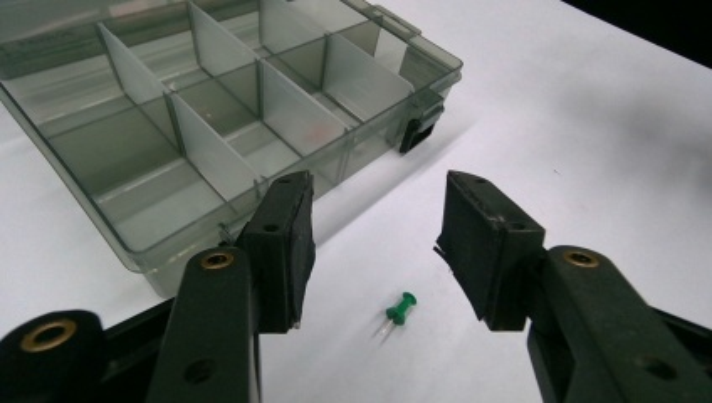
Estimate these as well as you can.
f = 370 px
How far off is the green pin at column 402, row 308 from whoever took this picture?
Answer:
6.0in, roughly.
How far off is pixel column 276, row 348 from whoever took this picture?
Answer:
5.5in, roughly.
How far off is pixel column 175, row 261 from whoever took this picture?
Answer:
4.9in, roughly.
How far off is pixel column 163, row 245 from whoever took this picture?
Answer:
4.6in, roughly.
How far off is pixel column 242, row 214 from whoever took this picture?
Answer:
5.3in, roughly.
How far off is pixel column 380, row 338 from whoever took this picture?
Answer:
5.9in, roughly.
